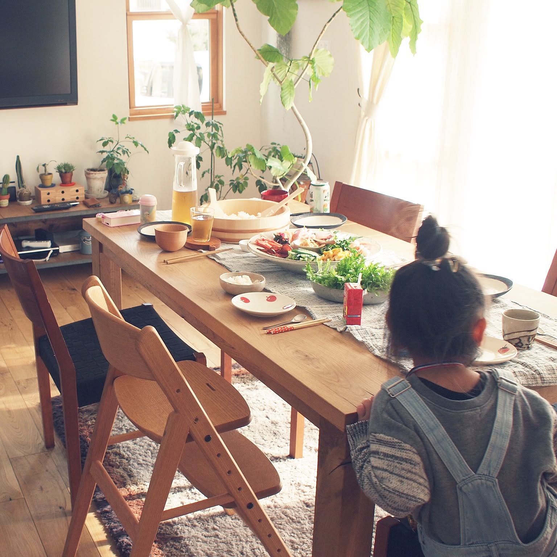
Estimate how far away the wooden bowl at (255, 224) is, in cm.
232.4
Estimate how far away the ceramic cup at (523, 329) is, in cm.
148.1
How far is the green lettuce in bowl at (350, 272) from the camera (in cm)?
175.8
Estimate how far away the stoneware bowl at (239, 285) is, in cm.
181.4
